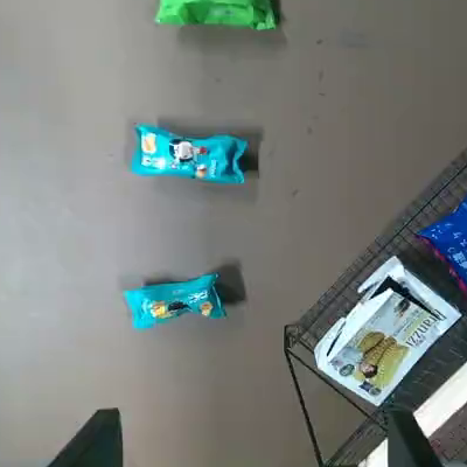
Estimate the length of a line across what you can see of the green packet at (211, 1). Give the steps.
True size ≈ 11.4 cm
Endpoints: (161, 1), (270, 1)
Apparent size = 270 - 161 = 109 px
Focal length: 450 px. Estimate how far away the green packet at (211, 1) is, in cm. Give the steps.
Depth = focal length × true size / apparent size = 450 × 11.4 / 109 = 47.1 cm
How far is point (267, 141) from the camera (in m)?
0.530
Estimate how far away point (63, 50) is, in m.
0.510
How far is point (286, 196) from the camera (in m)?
0.545
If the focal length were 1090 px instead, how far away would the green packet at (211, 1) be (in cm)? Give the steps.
Depth = focal length × true size / apparent size = 1090 × 11.4 / 109 = 114.0 cm
